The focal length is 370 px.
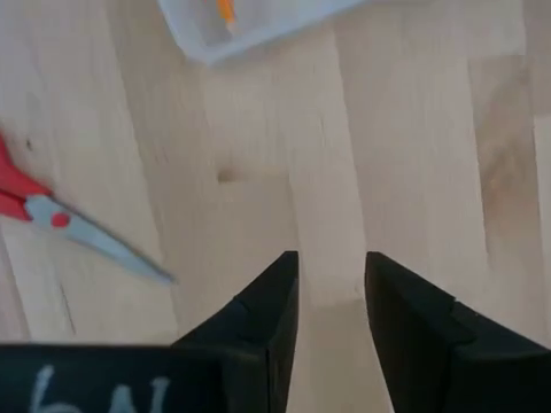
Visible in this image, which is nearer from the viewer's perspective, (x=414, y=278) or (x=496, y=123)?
(x=414, y=278)

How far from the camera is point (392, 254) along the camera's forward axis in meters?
0.27

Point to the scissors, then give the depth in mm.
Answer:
(0, 189), 235 mm

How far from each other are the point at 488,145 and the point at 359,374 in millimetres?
195

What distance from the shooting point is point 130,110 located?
0.24 meters

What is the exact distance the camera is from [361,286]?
0.871 feet

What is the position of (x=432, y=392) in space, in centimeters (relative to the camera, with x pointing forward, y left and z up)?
(6.3, -2.8, -3.3)

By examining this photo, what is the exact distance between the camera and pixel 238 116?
0.812ft

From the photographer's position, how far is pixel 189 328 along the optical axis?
0.849 ft

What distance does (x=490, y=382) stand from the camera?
0.05m

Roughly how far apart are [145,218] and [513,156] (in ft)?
0.88

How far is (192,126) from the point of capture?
0.25m

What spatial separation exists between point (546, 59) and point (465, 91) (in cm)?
6.9

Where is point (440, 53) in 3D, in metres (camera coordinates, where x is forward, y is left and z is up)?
(0.254, -0.116, 0.108)

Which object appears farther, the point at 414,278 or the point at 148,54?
the point at 148,54

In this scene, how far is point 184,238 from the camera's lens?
0.25m

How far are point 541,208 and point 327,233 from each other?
16.9 centimetres
